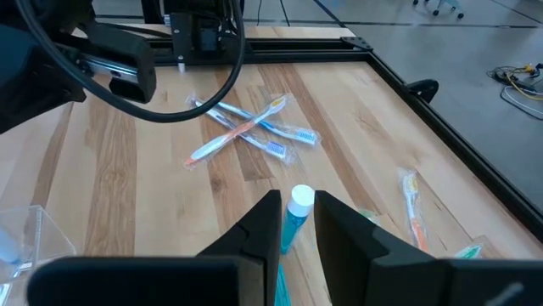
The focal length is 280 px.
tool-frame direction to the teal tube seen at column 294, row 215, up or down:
Down.
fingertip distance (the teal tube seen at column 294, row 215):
14.7 centimeters.
